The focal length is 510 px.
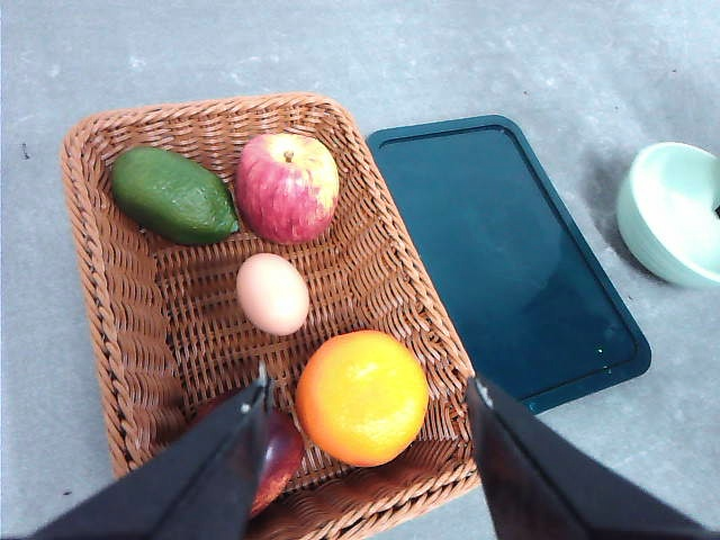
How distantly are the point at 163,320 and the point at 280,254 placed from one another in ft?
0.302

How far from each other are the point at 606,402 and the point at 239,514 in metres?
0.360

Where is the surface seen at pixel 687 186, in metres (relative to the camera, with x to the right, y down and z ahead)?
(0.314, -0.083, 0.515)

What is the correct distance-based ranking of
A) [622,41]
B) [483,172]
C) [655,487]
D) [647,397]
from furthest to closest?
[622,41] > [483,172] > [647,397] > [655,487]

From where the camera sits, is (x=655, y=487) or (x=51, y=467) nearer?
(x=51, y=467)

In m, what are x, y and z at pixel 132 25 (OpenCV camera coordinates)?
(-0.223, -0.224, 0.472)

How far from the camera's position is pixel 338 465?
12.55 inches

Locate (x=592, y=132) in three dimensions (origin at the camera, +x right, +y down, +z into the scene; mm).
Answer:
(228, -143, 537)

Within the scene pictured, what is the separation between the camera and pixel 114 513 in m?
0.073

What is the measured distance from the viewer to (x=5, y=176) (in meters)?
0.374

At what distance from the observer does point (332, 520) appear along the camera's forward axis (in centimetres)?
25.6

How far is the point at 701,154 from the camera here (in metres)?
0.486

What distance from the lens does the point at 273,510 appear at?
0.954ft

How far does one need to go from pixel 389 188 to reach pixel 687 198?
31.2cm

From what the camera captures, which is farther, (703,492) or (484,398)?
(703,492)

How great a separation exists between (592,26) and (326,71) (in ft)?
1.176

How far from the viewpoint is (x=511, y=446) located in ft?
0.306

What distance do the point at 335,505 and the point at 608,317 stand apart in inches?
10.84

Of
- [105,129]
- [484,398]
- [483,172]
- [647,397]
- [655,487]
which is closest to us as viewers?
[484,398]

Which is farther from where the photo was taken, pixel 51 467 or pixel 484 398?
pixel 51 467

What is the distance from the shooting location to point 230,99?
0.370m

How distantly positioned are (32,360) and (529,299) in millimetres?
355

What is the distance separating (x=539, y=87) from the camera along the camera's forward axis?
0.555 m
